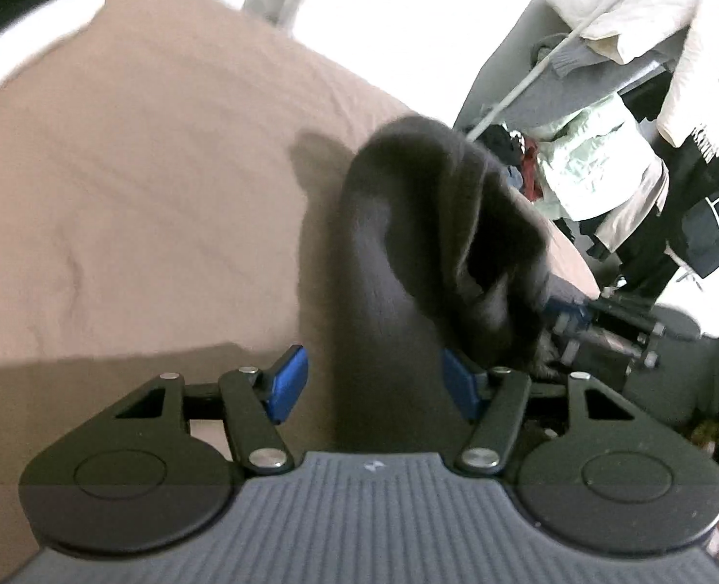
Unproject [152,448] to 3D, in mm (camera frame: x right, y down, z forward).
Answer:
(-42, 32, 60)

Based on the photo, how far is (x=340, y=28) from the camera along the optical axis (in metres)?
0.628

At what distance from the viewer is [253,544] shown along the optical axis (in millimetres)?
44

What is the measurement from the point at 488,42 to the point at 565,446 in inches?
36.85

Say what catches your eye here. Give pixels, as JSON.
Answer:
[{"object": "brown bed sheet", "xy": [149, 187]}, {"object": "dark grey knitted sweater", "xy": [406, 241]}]

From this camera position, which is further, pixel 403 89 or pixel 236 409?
pixel 403 89

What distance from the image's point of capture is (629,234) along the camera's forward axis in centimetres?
109.1

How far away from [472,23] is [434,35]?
10.7cm

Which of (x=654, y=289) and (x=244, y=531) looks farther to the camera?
(x=654, y=289)

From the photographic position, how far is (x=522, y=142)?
104.8 centimetres

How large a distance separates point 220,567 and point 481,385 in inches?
3.51

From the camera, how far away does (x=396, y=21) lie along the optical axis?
2.078 feet

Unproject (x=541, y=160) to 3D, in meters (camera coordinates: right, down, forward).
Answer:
(0.617, -0.449, 1.072)

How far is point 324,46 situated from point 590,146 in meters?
0.912

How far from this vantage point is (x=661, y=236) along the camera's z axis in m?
1.090

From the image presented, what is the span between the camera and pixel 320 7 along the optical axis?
58.6 centimetres

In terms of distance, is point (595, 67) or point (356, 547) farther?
point (595, 67)

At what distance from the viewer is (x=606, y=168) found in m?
0.984
